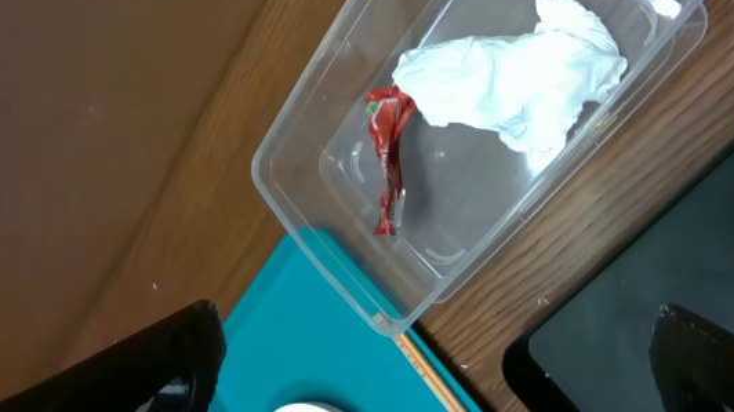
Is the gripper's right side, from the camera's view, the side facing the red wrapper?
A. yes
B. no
B.
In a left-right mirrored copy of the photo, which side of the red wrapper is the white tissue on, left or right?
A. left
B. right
A.
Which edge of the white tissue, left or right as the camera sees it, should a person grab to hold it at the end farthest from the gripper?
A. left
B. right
B.
